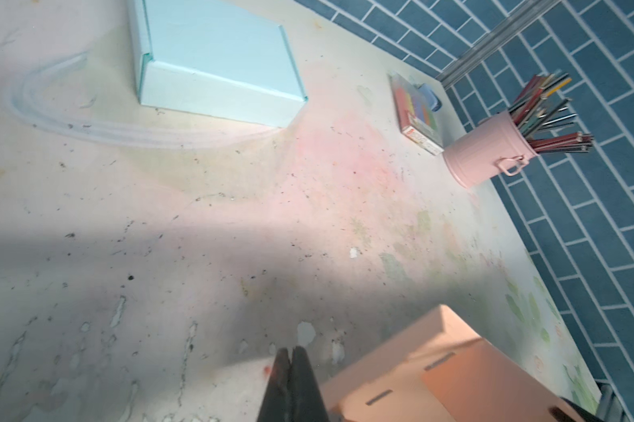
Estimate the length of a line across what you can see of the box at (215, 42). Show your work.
True size ≈ 11.0 cm
Edges: (204, 113), (222, 1)
Size in pixels = sqrt((222 - 204)^2 + (113 - 1)^2) = 113 px
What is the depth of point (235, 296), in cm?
20.3
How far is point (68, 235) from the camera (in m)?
0.163
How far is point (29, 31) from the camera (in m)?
0.198
